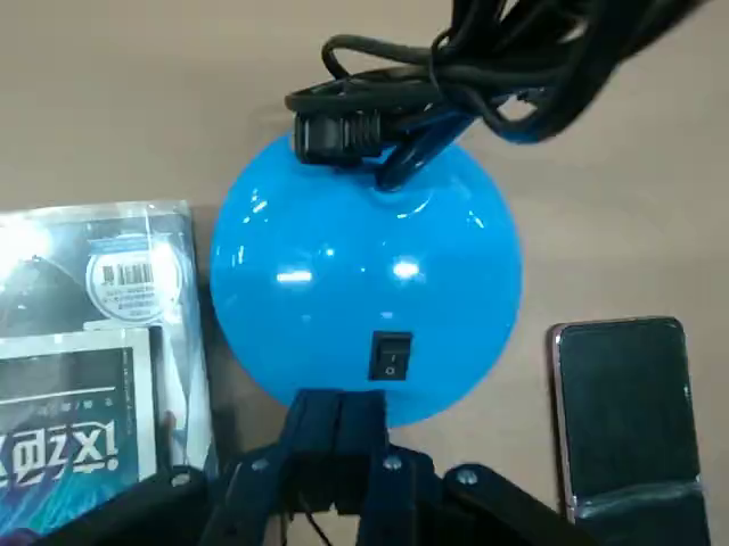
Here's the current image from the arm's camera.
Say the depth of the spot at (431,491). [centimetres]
9.3 cm
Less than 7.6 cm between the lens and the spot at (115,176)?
no
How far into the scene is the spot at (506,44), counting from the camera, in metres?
0.087 m
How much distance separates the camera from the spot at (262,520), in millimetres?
77 mm
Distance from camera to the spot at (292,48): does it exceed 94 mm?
yes
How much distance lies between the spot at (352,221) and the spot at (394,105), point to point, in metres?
0.073 m
